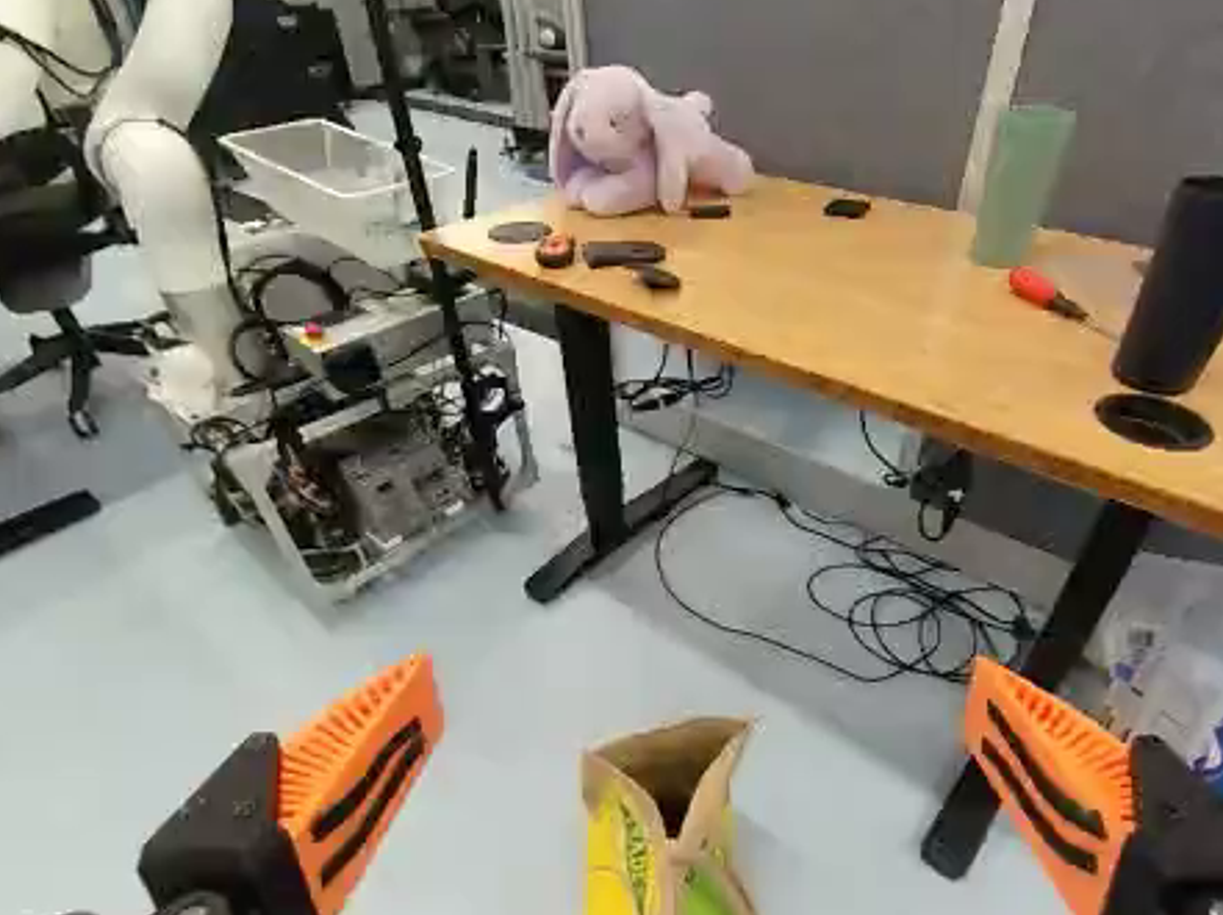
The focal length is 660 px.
Say the depth of the black cup. Answer in metres. A rough figure will do. Number only.
0.53

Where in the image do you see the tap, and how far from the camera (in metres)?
no tap in view

At which pixel can you see a pink plush rabbit, and how far away, in metres?
636,145, 0.95 meters

Point to the green cup.
1021,187

